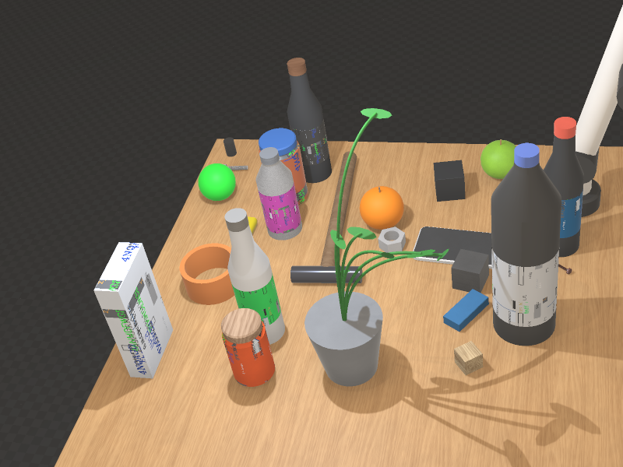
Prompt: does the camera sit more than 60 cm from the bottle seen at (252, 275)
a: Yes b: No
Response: a

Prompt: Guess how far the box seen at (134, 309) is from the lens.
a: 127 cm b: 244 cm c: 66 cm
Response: a

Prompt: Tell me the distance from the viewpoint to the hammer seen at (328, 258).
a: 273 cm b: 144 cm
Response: b

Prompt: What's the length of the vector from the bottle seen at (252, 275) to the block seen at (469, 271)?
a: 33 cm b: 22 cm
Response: a

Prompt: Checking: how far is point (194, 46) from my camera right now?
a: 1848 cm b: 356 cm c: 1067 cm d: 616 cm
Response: b

